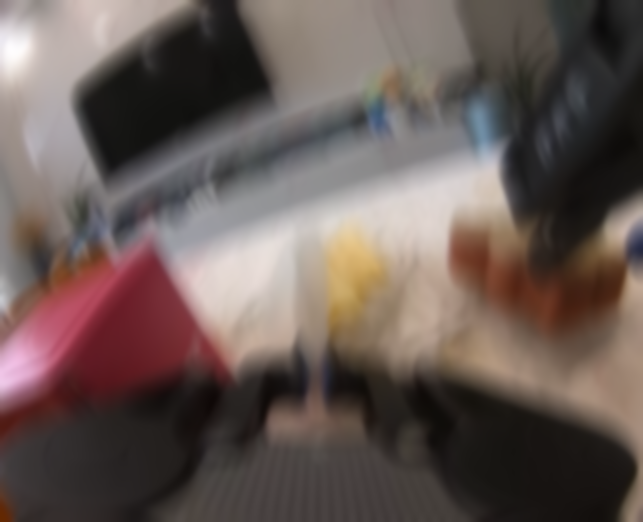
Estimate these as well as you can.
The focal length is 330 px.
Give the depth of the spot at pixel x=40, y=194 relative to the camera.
Approximately 1.74 meters
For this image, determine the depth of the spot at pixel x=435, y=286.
Approximately 0.23 meters
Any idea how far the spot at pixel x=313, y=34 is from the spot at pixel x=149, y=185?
Approximately 1.32 meters
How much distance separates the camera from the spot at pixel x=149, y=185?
Approximately 1.80 meters
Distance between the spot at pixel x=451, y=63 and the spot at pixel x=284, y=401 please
Approximately 1.99 meters
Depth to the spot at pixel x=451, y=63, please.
Approximately 1.52 meters
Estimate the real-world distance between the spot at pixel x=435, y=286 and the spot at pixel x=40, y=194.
Approximately 2.72 meters
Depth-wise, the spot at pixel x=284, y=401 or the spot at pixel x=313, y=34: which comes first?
The spot at pixel x=284, y=401
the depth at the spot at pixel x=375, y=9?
Approximately 1.38 meters
